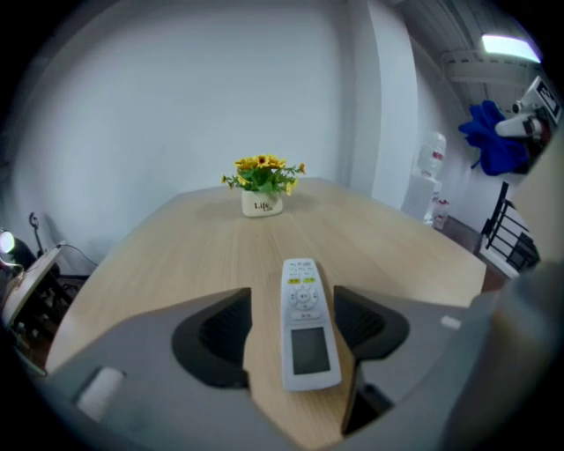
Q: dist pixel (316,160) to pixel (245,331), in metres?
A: 0.979 metres
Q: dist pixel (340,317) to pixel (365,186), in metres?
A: 1.013 metres
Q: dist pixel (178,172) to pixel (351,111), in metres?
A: 1.256 metres
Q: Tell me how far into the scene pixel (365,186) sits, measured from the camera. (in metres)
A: 0.859 metres
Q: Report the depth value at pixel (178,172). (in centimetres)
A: 67.0 centimetres
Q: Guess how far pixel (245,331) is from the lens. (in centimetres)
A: 7.5 centimetres
